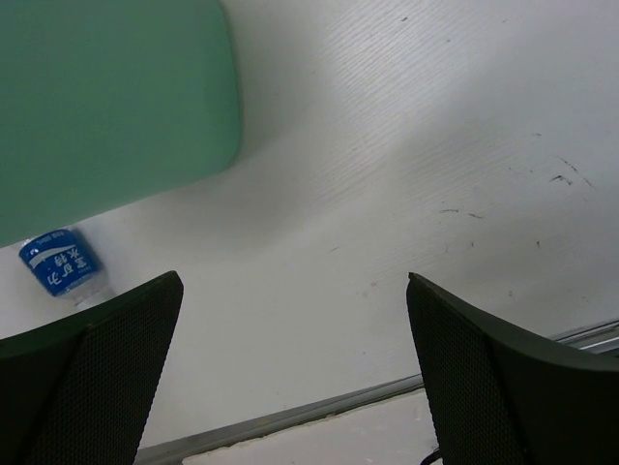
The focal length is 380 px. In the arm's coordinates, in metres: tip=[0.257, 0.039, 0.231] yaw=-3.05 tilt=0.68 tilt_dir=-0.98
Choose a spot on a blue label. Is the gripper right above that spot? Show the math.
Blue label: at (59, 261)
Spot straight below the gripper: (391, 190)
Gap right in the image: about -0.394 m
Gap up in the image: about -0.107 m
Image right, in the arm's axes = (cos(yaw), sin(yaw)) = (cos(-3.05), sin(-3.05)) = (-0.996, -0.091)
Image up, in the arm's axes = (-sin(yaw), cos(yaw)) = (0.091, -0.996)
Move = gap right * image right + gap up * image up = -0.394 * (-0.996, -0.091) + (-0.107) * (0.091, -0.996) = (0.383, 0.142) m
Target = tip + move = (0.257, 0.039) + (0.383, 0.142) = (0.640, 0.181) m
Distance to move = sqrt(0.383^2 + 0.142^2) = 0.408 m
Lined up (within 0.02 m)? 0.408 >= 0.02, so no
